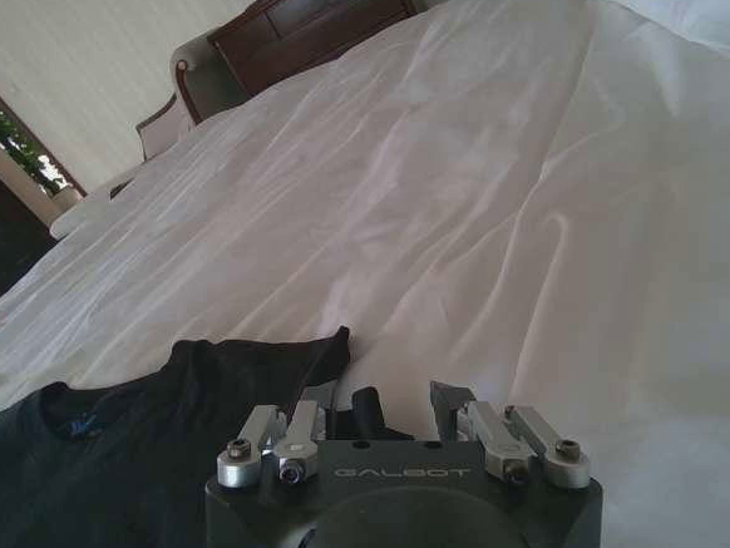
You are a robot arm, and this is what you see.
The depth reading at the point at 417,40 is 0.992 metres.
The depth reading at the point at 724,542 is 0.148 metres.
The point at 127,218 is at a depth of 0.997 metres.
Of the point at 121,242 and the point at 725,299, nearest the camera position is the point at 725,299.
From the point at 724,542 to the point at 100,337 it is 0.559 metres.
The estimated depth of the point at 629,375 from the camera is 0.202 metres.
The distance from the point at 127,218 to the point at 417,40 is 0.686 metres.
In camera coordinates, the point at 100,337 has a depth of 0.537 metres.
